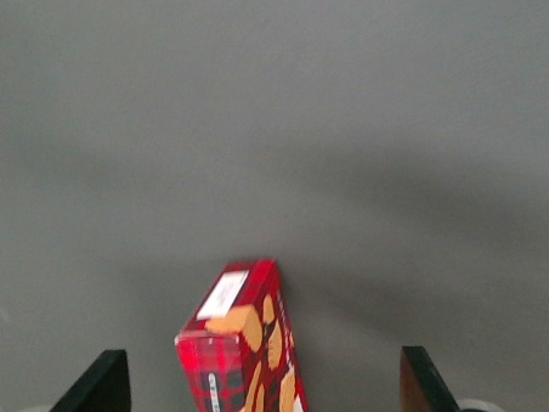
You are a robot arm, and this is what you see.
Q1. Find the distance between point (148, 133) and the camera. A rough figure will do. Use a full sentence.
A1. The range from the camera to point (148, 133) is 0.35 m.

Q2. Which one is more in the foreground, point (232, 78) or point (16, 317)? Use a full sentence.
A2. Of point (232, 78) and point (16, 317), the shallower in depth is point (232, 78).

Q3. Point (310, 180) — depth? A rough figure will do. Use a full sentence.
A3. Measured from the camera, point (310, 180) is 0.34 m away.

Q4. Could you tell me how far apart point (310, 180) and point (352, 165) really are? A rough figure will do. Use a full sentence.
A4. Taking depth into account, point (310, 180) and point (352, 165) are 0.03 m apart.

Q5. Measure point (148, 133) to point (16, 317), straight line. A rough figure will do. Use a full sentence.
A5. The distance of point (148, 133) from point (16, 317) is about 0.23 m.

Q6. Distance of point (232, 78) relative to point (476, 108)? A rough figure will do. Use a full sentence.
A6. The estimated distance from point (232, 78) to point (476, 108) is 0.17 m.

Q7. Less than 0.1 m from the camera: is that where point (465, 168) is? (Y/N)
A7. N.

